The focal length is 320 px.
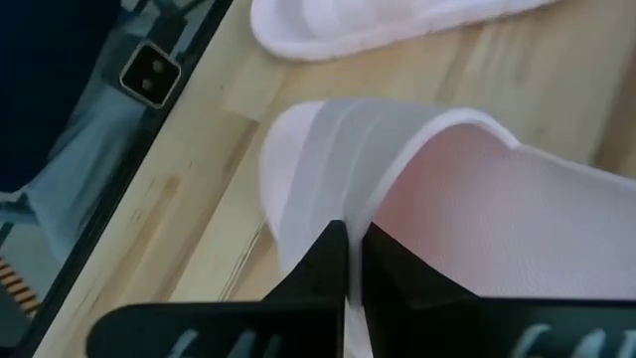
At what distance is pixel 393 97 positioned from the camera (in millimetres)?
237

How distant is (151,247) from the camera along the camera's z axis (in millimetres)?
261

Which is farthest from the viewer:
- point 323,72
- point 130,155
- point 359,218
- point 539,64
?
point 130,155

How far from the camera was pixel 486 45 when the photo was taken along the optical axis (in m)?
0.228

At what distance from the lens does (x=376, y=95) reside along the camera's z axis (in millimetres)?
241

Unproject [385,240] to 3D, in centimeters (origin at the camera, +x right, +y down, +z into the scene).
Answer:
(1.6, 1.6, 8.8)

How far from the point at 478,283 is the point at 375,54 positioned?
0.605 ft

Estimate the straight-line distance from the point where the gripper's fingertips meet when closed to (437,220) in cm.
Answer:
5.8

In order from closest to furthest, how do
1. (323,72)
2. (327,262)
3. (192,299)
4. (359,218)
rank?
(327,262) < (359,218) < (192,299) < (323,72)

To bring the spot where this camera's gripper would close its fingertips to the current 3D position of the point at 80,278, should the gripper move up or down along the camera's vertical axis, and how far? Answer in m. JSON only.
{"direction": "down", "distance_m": 0.066}

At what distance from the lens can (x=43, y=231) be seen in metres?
0.542

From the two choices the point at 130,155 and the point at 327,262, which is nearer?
the point at 327,262

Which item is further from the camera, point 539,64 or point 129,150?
point 129,150

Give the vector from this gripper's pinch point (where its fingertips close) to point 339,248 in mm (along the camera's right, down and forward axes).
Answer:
(-7, -1, -27)

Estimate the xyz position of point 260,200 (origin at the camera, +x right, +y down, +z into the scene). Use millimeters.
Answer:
(-49, 15, 244)

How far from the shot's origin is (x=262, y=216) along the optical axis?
24.0 cm

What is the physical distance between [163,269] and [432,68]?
257mm

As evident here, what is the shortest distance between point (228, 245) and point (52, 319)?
17.7 centimetres

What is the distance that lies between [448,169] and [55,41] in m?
0.670

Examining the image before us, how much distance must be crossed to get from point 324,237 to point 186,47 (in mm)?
280

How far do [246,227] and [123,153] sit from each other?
0.153 meters

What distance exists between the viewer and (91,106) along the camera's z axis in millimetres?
573

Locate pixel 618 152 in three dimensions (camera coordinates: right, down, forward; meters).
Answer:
(0.171, -0.016, 0.186)

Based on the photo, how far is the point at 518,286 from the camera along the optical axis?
0.447ft

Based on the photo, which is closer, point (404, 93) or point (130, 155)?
point (404, 93)

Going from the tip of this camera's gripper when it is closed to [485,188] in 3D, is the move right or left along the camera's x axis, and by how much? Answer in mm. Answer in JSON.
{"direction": "right", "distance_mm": 63}

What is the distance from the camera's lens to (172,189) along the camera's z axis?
271 millimetres
